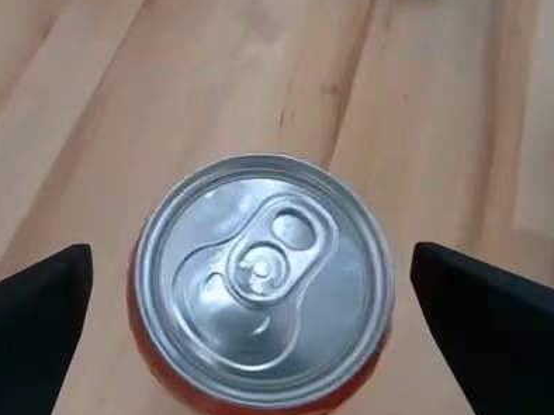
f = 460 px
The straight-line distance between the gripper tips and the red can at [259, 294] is 1.7 cm.
